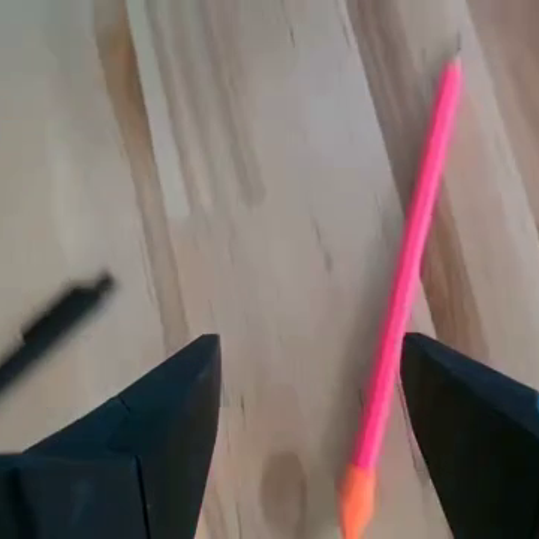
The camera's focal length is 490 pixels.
Depth-wise, along the approach, the pink stick at (404, 285) lies in front of the fingers by 6.4 cm.
Along where the gripper points, the separation between its tips and the black pen at (8, 367) is 6.7 cm.
To be in line with the black pen at (8, 367), the fingertips should slide 11.4 cm to the left.
To bring the tool in line with the pink stick at (404, 285), nudge it right.
In the camera picture, the vertical way to aim at the black pen at (8, 367) is down.
